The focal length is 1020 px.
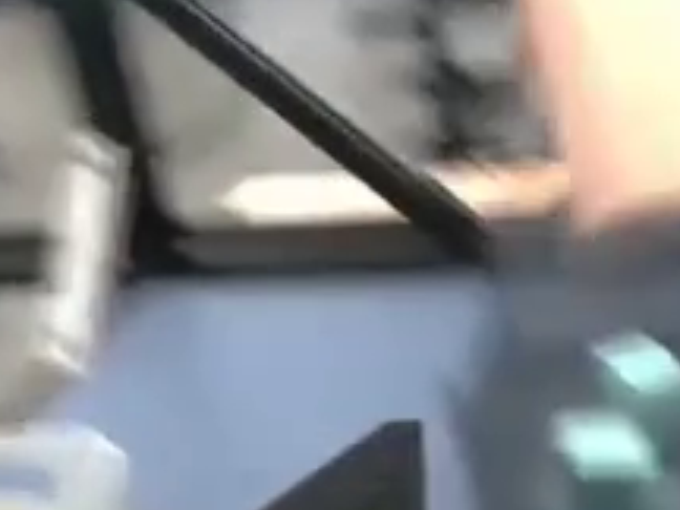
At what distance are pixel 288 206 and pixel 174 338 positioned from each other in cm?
15.5

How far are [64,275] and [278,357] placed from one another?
0.492 ft

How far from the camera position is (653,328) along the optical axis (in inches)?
20.11

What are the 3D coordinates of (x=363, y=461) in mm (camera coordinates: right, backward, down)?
(2, -92, 19)

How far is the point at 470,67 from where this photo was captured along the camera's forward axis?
2.637m

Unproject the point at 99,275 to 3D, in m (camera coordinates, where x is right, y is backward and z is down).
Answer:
(-0.144, -0.666, 0.013)

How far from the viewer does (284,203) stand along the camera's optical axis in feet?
2.513

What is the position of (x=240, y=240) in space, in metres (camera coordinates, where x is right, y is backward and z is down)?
(-0.064, -0.723, -0.009)

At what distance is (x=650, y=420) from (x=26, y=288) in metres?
0.541

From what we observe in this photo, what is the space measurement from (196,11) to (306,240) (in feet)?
0.536

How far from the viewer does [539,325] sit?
0.509m

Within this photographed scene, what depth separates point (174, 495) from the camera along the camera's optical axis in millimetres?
494

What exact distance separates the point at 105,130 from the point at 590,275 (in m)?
0.329

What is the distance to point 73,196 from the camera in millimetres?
676

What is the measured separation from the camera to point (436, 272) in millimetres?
661

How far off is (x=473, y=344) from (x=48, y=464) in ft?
0.814

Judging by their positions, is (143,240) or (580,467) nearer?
(580,467)

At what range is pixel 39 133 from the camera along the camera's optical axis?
3861 millimetres

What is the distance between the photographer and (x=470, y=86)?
2.667m
